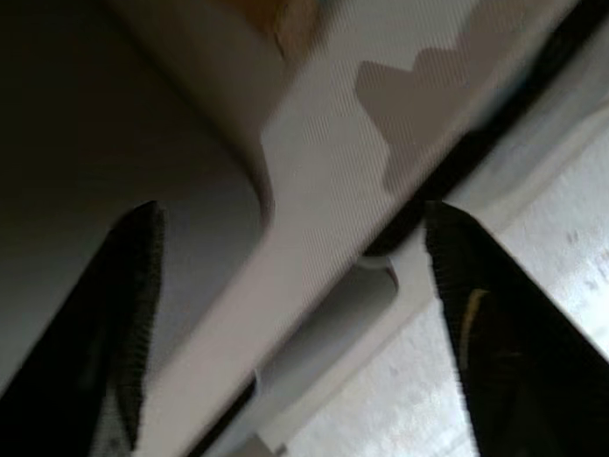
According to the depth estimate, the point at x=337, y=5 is 233 mm from the camera.
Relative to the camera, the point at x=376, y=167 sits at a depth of 234 mm.
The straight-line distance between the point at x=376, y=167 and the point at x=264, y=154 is 54 mm.
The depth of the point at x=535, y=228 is 630 mm.
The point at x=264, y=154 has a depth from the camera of 258 mm.
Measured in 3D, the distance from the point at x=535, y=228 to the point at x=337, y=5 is 468 mm.
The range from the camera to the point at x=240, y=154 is 264 mm.
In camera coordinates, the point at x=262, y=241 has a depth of 264 mm.
